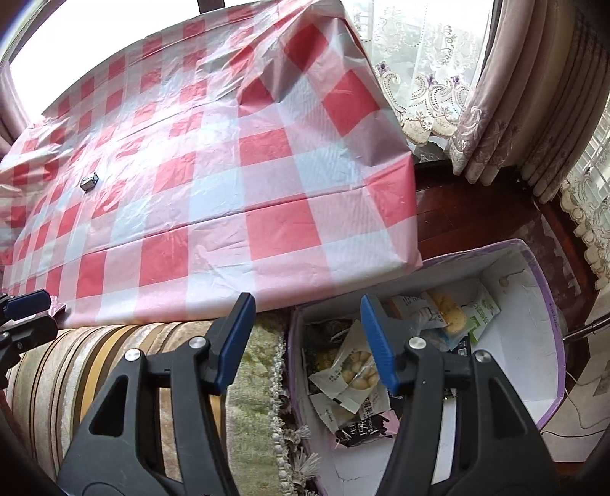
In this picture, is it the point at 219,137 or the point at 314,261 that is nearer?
the point at 314,261

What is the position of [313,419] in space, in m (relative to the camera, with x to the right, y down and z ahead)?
(0.005, 0.192, 0.194)

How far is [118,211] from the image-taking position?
0.215 metres

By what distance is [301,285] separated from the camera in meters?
0.167

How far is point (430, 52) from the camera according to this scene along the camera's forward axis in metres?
0.573

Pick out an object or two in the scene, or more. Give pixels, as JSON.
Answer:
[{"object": "purple-rimmed box", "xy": [549, 317]}]

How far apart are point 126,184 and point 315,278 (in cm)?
27.5

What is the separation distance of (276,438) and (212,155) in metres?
0.276

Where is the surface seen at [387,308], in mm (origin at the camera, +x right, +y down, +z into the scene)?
(95, 85, 263)

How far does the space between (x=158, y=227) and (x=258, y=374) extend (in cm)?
16.7

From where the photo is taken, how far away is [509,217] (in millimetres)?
948

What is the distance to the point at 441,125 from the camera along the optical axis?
897 mm

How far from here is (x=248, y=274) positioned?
17.2 centimetres

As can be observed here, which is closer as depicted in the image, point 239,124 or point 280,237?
point 280,237

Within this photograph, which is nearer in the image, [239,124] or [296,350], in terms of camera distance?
[296,350]

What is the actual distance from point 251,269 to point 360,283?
0.083 meters

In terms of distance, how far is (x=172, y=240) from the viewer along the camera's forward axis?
191 mm

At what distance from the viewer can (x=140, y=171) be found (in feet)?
0.809
